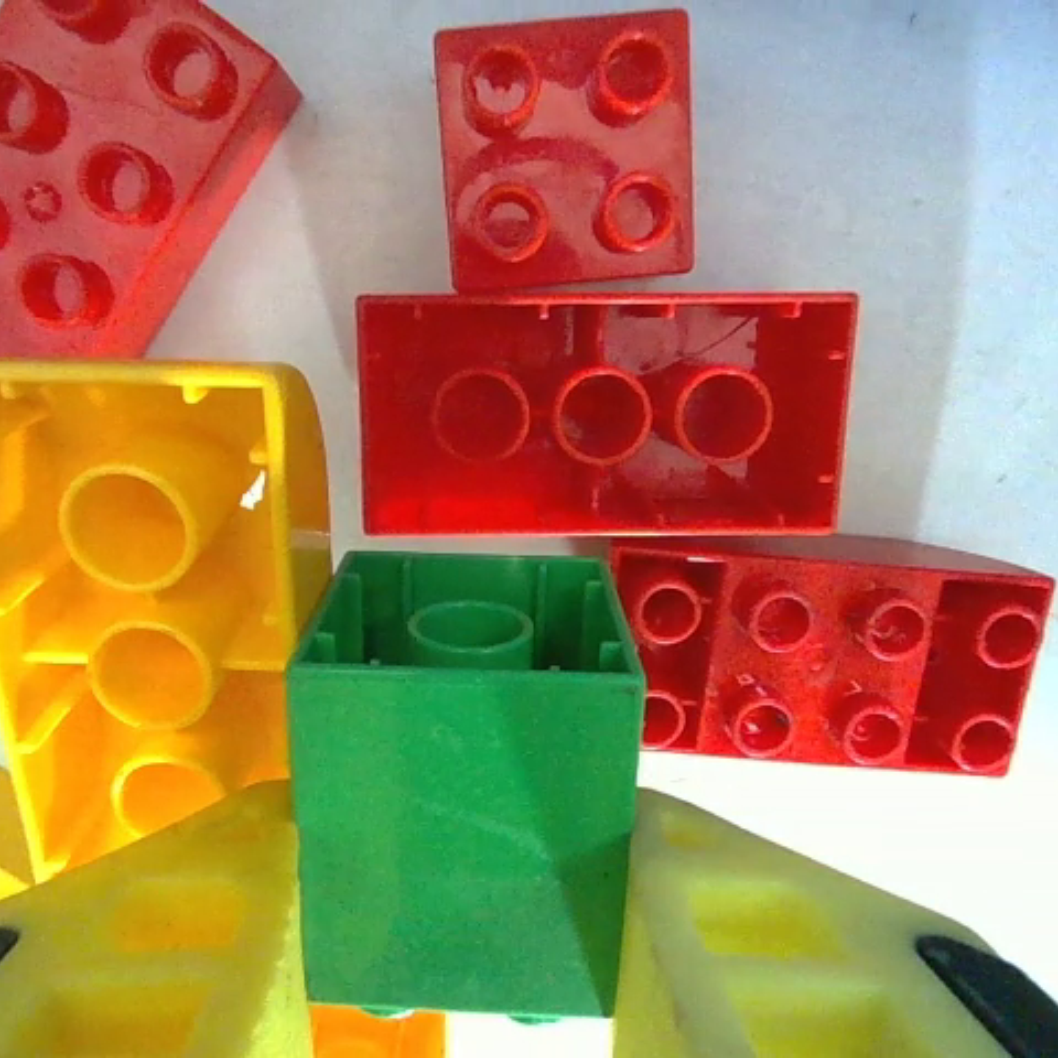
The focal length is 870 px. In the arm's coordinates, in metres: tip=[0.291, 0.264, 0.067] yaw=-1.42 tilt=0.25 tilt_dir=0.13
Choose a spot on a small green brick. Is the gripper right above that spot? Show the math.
Small green brick: at (466, 688)
Going straight down, the gripper lands at: (466, 838)
Gap right in the picture ~ 0.000 m
Gap up in the picture ~ 0.023 m
Picture right, in the arm's axes = (cos(yaw), sin(yaw)) = (cos(-1.42), sin(-1.42)) = (0.150, -0.989)
Picture up, in the arm's axes = (-sin(yaw), cos(yaw)) = (0.989, 0.150)
Move = gap right * picture right + gap up * picture up = 0.000 * (0.150, -0.989) + 0.023 * (0.989, 0.150) = (0.023, 0.003) m
Target = tip + move = (0.291, 0.264) + (0.023, 0.003) = (0.314, 0.267) m
Distance to move = sqrt(0.023**2 + 0.003**2) = 0.023 m
Lined up (within 0.02 m)? 0.023 >= 0.02, so no
